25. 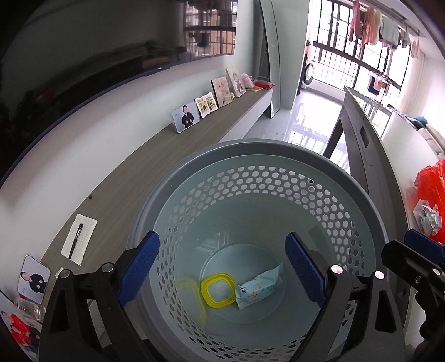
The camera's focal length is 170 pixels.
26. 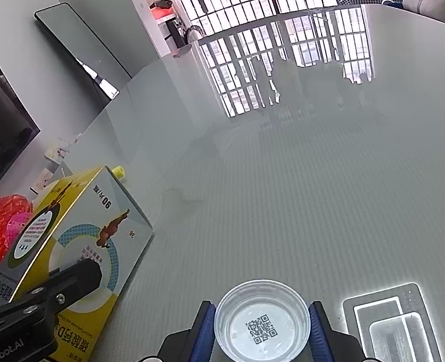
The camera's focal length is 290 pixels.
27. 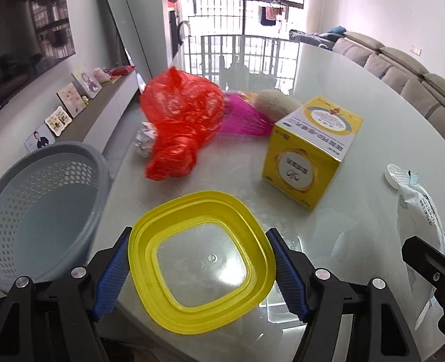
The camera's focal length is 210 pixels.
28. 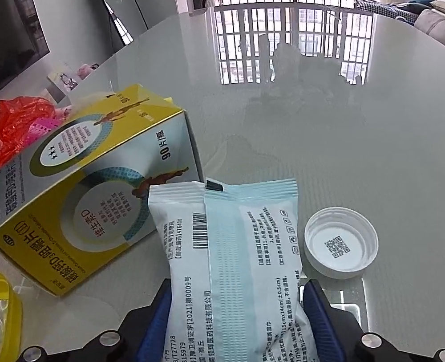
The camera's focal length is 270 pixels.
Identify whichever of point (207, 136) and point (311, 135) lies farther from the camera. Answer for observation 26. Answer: point (207, 136)
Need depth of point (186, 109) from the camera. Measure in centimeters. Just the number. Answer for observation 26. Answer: 38.6
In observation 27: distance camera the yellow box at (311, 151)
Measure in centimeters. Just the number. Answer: 15.6
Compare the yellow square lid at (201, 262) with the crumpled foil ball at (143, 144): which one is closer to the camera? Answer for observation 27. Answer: yellow square lid
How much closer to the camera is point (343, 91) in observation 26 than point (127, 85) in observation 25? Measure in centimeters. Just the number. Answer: 23.7
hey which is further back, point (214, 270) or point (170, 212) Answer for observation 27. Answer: point (214, 270)
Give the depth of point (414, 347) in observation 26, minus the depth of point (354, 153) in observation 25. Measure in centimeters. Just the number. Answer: -33.6
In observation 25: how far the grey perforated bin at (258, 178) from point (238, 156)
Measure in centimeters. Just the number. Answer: 4.7
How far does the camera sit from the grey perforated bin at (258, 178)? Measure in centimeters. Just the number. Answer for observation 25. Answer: 23.5
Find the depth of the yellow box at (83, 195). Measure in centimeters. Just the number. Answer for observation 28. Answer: 11.0
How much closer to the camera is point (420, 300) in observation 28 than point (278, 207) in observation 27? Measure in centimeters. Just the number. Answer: 9.3
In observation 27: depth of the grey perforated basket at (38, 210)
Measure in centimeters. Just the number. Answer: 29.8
